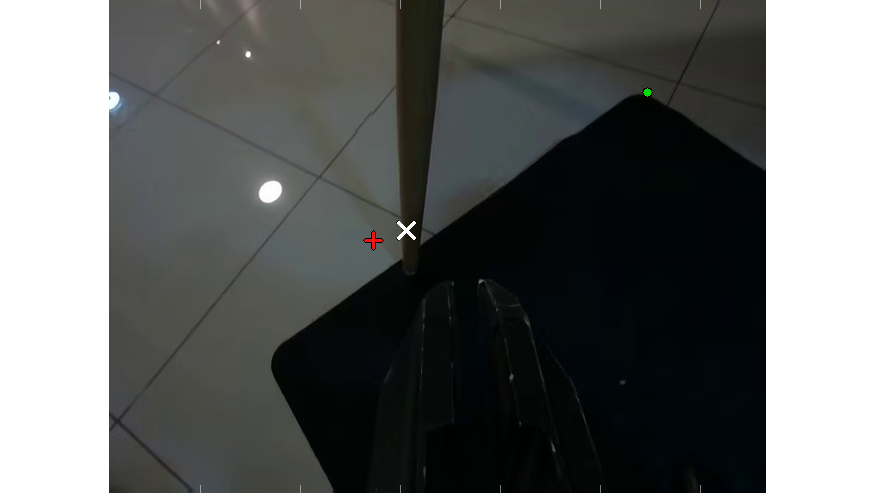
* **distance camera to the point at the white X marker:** 68.3 cm.
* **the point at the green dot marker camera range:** 93.5 cm.
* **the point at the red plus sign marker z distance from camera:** 86.5 cm.
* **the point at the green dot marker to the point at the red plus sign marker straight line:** 69.9 cm.
